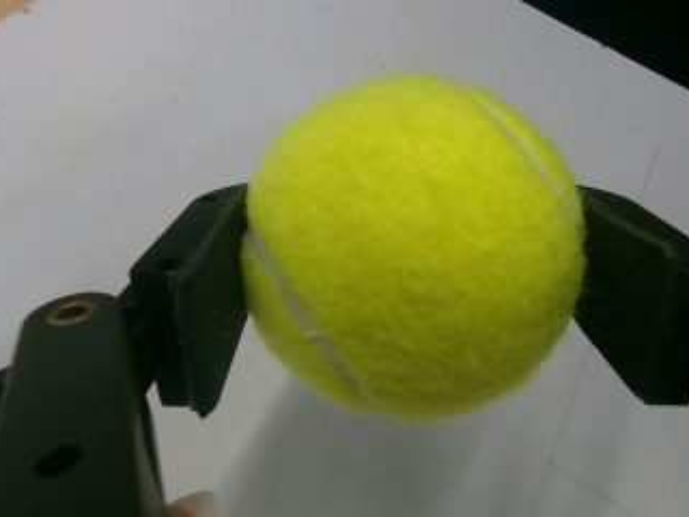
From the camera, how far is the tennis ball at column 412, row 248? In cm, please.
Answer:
8 centimeters
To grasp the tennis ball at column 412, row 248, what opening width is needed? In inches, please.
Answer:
3 inches
